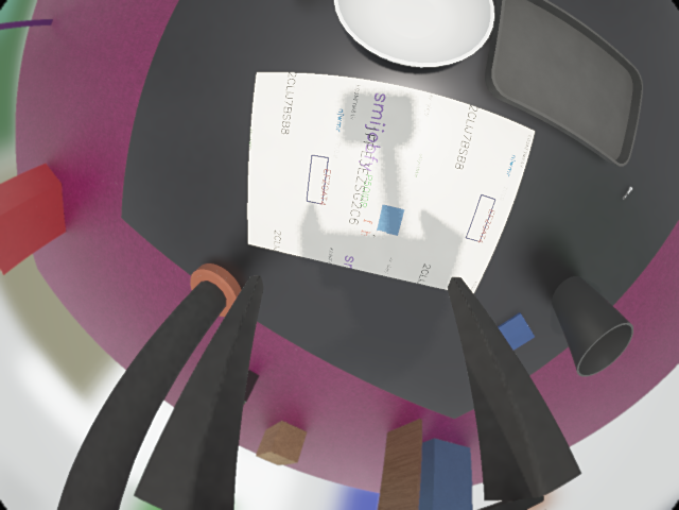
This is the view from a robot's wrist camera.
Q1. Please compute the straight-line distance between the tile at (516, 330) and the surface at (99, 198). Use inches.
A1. 88.9 in

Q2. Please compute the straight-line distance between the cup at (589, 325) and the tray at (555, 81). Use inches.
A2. 10.3 in

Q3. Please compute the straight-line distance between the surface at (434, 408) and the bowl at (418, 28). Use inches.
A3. 23.5 in

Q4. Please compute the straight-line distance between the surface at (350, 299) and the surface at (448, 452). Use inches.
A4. 97.9 in

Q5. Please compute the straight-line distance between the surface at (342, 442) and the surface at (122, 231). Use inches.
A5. 106.1 in

